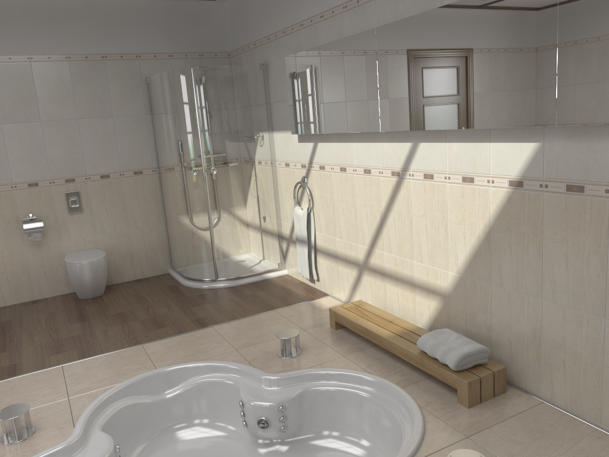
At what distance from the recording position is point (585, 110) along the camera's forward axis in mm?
2029

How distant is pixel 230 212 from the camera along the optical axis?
464 centimetres

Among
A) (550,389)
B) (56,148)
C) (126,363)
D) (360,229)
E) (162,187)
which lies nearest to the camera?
(550,389)

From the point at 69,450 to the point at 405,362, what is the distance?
1.79 metres

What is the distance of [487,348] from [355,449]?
91 cm

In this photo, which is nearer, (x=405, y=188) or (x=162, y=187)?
(x=405, y=188)

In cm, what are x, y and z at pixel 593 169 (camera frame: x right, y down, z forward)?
(117, -24, 213)

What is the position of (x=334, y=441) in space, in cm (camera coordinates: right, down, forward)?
(17, 119, 294)

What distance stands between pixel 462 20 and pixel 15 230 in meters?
4.06

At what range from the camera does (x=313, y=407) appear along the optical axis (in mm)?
2953

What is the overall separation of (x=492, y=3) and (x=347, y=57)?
3.92 feet

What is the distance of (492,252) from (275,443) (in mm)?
1570

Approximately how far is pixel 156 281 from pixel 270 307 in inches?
59.8

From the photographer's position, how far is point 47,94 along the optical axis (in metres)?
4.61

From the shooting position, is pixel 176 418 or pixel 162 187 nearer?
pixel 176 418

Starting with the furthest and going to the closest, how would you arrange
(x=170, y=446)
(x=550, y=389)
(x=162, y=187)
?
1. (x=162, y=187)
2. (x=170, y=446)
3. (x=550, y=389)

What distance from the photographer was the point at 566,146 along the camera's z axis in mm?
2216

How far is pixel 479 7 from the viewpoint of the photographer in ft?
7.84

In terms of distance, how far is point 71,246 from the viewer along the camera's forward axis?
4.87 meters

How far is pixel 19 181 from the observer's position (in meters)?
4.60

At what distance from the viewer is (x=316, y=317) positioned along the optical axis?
151 inches

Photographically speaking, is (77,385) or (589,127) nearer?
(589,127)

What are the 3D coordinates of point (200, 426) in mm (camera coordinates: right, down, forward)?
(-628, 1193, 3172)
